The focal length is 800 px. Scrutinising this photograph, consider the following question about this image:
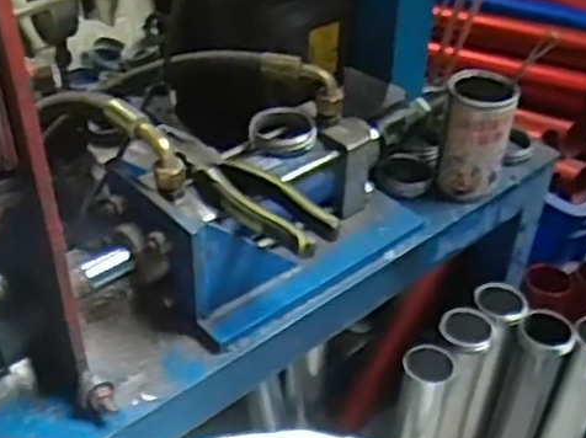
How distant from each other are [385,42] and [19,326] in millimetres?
465

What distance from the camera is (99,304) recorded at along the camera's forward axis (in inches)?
26.25

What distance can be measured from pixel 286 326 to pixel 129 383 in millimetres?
143

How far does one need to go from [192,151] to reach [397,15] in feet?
0.867

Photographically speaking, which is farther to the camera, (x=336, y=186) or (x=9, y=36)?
(x=336, y=186)

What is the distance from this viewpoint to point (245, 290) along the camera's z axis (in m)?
0.665

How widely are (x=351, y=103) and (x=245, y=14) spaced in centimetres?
15.5

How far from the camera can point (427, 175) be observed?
32.24 inches

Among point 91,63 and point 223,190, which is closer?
point 223,190

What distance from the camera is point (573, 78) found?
990 millimetres

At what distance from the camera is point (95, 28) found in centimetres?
118.7

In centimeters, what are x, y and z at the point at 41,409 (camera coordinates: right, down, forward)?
(-18.9, 14.3, 58.1)

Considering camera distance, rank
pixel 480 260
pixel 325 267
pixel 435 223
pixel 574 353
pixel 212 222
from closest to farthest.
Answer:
pixel 212 222, pixel 325 267, pixel 435 223, pixel 574 353, pixel 480 260

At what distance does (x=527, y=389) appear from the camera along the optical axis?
3.010 ft

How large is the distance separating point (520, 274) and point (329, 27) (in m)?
0.374

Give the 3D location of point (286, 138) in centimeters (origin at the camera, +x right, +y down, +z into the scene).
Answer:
(-0.6, -7.2, 72.5)

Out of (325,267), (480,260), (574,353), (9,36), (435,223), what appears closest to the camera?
(9,36)

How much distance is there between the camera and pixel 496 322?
0.890 metres

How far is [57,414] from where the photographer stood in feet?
1.896

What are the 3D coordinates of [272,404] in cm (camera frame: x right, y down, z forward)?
(-2.5, 23.1, 97.8)

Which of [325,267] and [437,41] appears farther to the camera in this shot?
[437,41]

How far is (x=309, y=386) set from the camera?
98.4cm
